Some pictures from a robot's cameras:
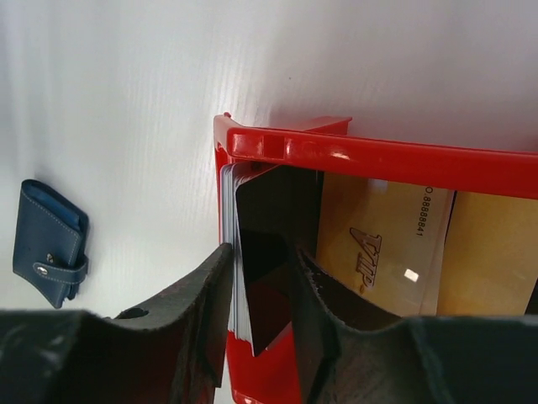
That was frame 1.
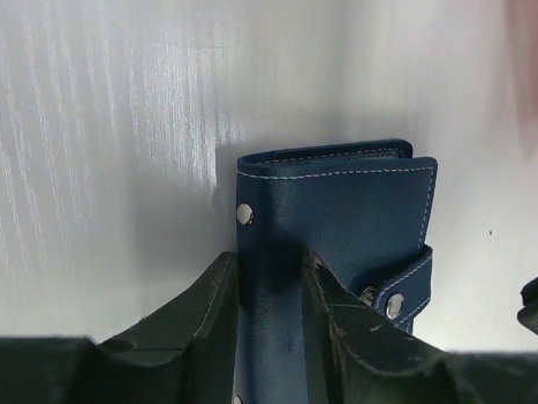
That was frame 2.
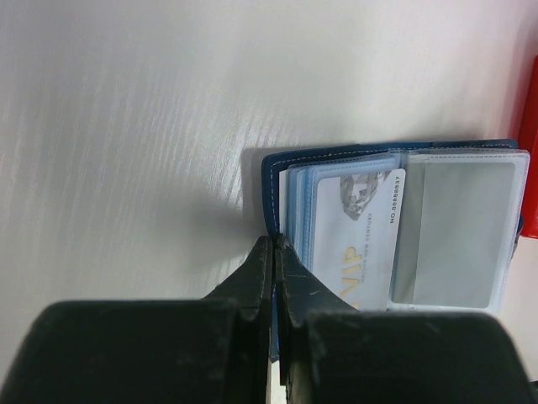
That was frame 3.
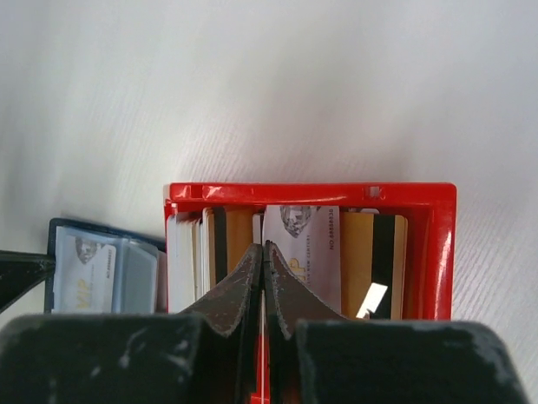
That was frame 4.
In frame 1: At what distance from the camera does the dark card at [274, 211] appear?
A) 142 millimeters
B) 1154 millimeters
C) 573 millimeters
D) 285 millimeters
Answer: A)
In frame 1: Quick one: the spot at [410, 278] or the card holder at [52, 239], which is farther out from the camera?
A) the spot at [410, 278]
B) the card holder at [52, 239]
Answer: B)
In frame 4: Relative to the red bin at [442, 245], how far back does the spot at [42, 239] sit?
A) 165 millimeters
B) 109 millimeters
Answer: A)
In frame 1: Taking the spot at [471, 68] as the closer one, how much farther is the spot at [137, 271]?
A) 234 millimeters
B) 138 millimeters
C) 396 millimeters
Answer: B)
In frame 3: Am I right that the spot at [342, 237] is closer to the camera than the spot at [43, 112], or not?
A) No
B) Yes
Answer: A)
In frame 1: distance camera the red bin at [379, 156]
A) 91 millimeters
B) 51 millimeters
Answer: A)
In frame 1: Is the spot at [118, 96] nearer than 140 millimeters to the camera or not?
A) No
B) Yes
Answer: A)
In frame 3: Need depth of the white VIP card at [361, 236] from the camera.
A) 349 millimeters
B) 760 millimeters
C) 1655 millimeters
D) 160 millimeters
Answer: D)
